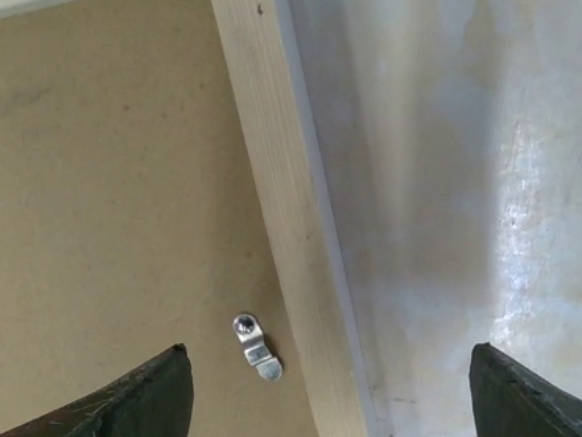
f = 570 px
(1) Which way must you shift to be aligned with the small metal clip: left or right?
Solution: left
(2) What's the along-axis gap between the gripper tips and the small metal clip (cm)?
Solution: 2.0
